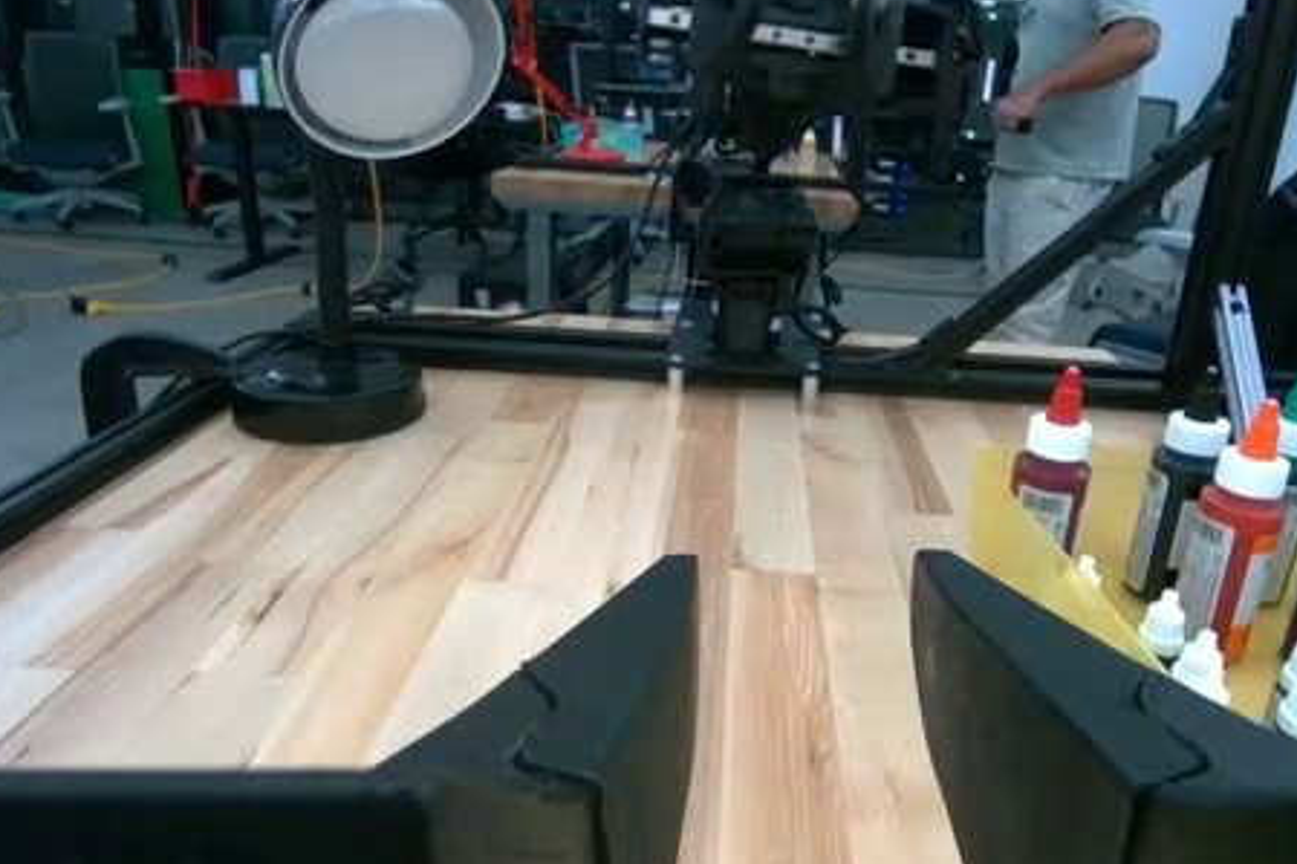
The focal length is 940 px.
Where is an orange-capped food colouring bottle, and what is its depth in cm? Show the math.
Position in the image: (1232, 544)
Edges: (1198, 514), (1277, 540)
Span in pixels = √((1277 - 1198)² + (540 - 514)²) = 83 px
Real span ≈ 3.5 cm
Distance from the camera = focal length × real span / span in pixels = 940 × 3.5 / 83 = 39.6 cm
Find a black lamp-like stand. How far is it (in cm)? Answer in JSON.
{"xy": [333, 388], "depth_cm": 61.5}
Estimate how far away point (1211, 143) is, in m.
0.730
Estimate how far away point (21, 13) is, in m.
3.601
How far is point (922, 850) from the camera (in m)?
0.313
